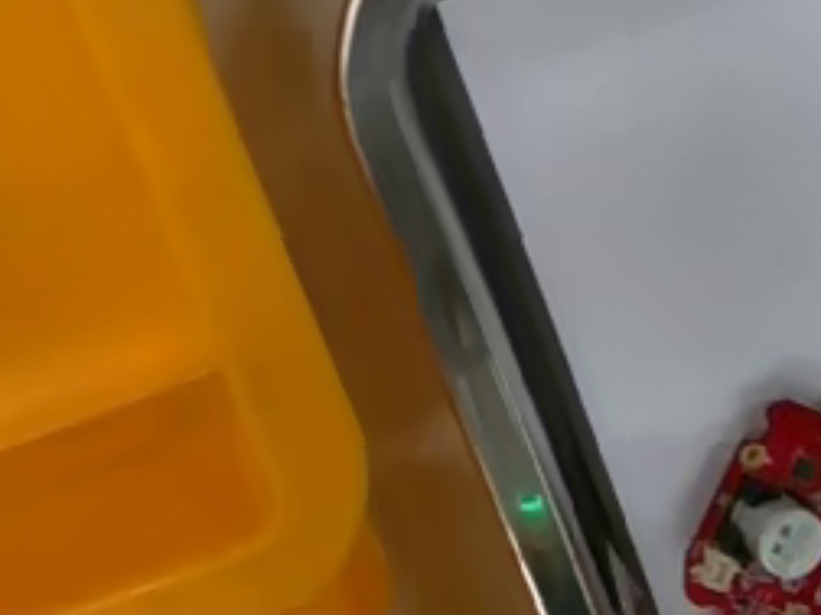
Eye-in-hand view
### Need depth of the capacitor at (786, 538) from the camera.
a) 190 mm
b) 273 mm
b

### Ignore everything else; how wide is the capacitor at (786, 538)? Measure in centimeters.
2.0 cm

